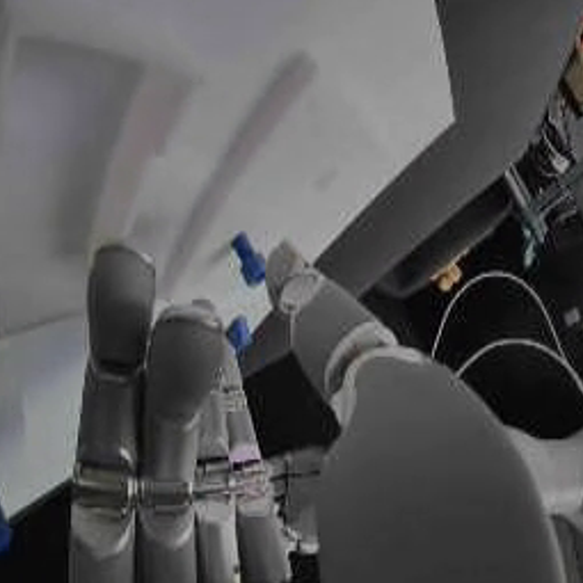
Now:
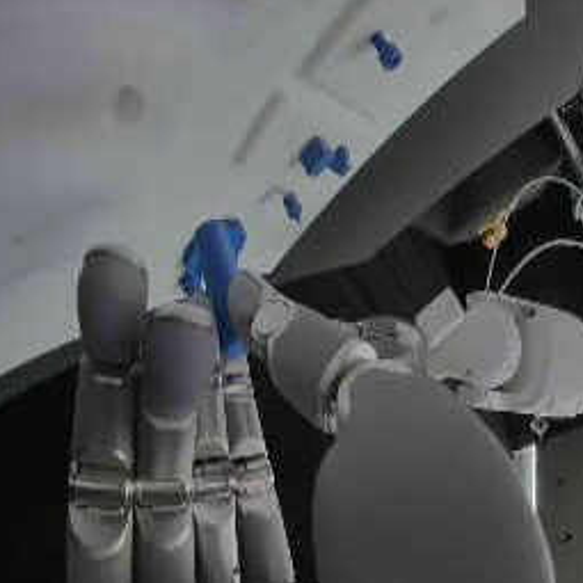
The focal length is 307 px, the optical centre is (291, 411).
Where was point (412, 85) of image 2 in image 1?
[315, 235]
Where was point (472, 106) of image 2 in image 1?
[401, 211]
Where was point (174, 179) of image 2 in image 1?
[53, 418]
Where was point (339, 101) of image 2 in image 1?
[219, 291]
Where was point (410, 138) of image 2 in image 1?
[330, 262]
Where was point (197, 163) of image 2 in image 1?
[72, 399]
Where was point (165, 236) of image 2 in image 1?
[65, 443]
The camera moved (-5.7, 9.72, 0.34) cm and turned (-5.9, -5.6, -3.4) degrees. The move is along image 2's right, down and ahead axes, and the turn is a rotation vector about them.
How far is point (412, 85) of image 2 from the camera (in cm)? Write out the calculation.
Match in image 1: (315, 235)
Lens distortion: too large to triangulate
Estimated depth ≈ 18.9 cm
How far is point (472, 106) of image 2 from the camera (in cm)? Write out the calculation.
Match in image 1: (401, 211)
Lens distortion: too large to triangulate
Estimated depth ≈ 26.0 cm
